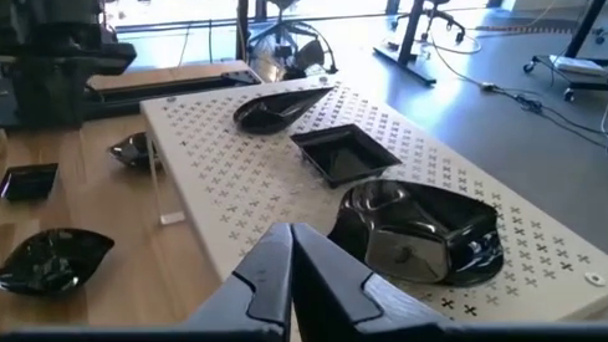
need width of the small black square plate located at 26,184
a. 0.122m
b. 0.064m
b.

At what distance from the camera does the small black square plate located at 26,184 appear?
a. 0.501m
b. 0.235m
c. 0.111m
d. 0.052m
a.

